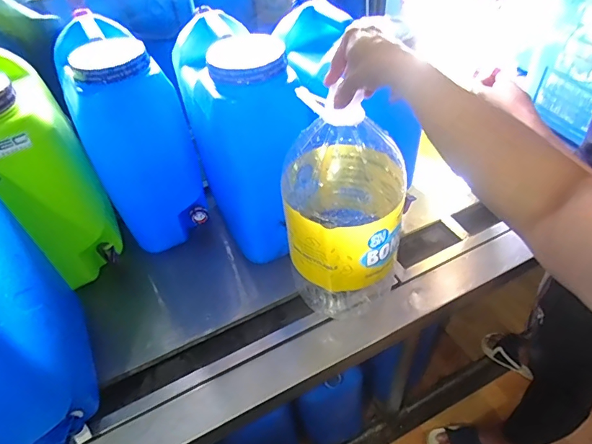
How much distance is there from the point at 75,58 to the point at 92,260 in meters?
0.418

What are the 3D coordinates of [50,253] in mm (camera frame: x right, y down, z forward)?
(-446, 57, 819)

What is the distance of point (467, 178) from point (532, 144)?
64 millimetres

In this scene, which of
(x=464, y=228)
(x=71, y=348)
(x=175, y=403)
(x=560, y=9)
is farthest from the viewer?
(x=560, y=9)

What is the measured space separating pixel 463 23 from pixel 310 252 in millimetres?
1212

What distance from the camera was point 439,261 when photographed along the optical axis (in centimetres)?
94.8

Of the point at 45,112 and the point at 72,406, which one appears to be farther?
the point at 45,112

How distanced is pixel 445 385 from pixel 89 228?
1220 mm

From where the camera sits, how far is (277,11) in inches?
61.54

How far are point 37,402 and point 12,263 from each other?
0.627 ft

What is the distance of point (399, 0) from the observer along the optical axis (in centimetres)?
123.7

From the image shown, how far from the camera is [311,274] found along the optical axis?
74.2 centimetres

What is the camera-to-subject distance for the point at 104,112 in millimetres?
754

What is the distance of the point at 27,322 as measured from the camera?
575 millimetres

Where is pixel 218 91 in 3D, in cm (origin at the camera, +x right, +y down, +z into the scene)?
(-11.9, -20.0, 67.8)

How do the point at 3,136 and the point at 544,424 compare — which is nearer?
the point at 3,136

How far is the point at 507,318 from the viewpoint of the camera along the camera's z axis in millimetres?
1676

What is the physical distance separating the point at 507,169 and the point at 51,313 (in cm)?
64.1

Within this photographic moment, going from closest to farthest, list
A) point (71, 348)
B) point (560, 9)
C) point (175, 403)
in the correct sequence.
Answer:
point (71, 348)
point (175, 403)
point (560, 9)

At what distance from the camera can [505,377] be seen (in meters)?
1.424

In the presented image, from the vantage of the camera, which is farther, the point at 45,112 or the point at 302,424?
the point at 302,424

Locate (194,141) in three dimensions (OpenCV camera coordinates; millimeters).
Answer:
(-213, -169, 931)

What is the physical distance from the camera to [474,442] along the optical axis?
1229 millimetres
